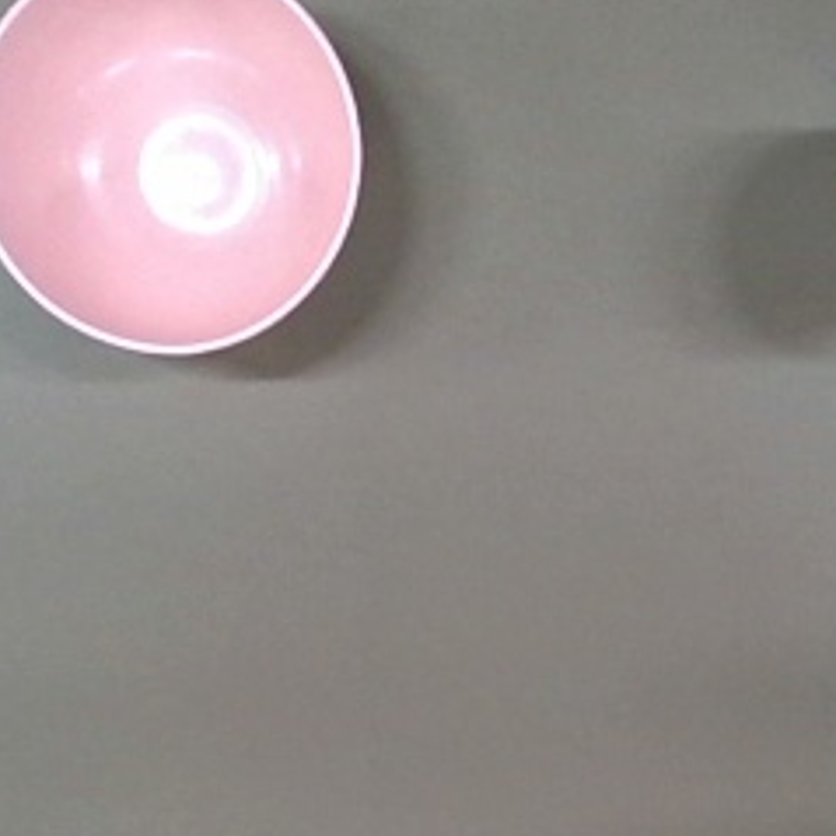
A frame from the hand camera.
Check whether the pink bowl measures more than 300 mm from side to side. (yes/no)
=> No
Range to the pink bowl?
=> 501 mm
